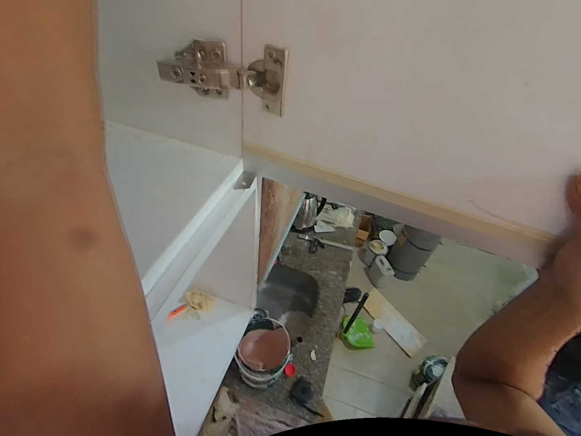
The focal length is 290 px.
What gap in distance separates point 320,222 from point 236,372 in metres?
0.950

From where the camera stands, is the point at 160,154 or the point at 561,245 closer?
the point at 561,245

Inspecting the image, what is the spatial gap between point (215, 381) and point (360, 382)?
1.819 m

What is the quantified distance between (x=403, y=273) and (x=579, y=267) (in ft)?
8.432

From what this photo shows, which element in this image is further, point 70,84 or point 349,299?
point 349,299

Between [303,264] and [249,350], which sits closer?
[249,350]

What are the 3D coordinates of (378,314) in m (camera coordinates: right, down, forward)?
(0.681, 0.747, 2.252)

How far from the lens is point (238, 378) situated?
0.996 metres

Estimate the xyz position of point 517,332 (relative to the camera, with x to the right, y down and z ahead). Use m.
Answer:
(0.282, 0.143, 0.362)

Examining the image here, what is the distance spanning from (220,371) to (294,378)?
651 millimetres

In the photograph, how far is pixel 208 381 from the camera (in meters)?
0.500

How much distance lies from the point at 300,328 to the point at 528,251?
1.115 m

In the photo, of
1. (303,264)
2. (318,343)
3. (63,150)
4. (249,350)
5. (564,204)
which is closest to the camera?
(63,150)

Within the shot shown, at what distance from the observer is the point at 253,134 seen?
0.329 m

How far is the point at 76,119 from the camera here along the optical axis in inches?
5.42

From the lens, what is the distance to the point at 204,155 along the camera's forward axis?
0.353 m

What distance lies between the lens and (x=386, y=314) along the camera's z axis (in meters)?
2.256

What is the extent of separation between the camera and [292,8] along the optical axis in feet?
0.818

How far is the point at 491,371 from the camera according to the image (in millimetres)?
408

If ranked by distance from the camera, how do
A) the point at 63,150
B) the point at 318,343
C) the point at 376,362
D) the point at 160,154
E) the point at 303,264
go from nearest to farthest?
the point at 63,150 < the point at 160,154 < the point at 318,343 < the point at 303,264 < the point at 376,362

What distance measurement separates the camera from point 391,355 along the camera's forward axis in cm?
211.6

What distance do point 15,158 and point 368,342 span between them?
2.289m

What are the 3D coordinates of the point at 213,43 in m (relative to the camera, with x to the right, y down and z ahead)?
(-0.070, -0.158, 0.266)
